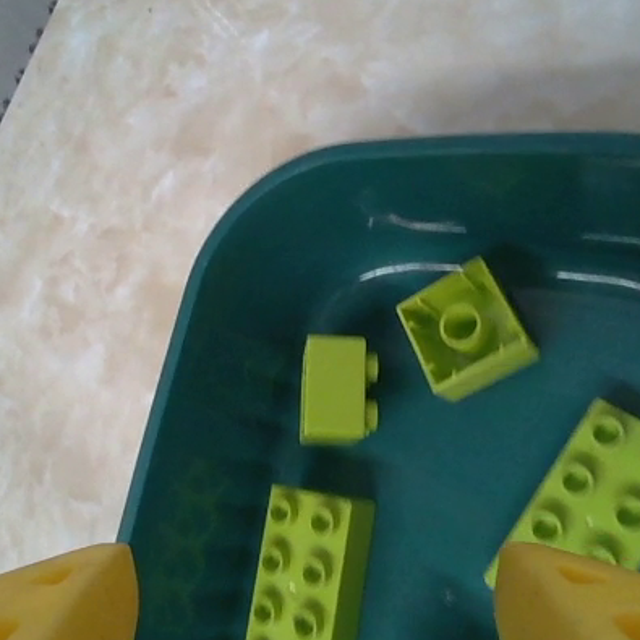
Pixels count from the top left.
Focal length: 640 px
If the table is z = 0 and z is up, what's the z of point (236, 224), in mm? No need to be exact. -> Roughly 66 mm
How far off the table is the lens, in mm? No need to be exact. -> Roughly 212 mm
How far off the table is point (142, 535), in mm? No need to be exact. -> Roughly 62 mm
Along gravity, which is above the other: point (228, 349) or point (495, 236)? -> Point (228, 349)
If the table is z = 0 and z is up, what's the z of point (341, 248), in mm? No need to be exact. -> Roughly 29 mm
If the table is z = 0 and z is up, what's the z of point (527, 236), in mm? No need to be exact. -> Roughly 24 mm
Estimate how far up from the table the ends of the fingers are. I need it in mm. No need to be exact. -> Roughly 125 mm
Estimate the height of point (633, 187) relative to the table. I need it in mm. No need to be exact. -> Roughly 55 mm
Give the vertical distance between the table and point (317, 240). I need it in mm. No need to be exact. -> Roughly 39 mm
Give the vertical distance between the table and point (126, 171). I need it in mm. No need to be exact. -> Roughly 0 mm
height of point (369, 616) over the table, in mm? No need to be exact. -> Roughly 0 mm
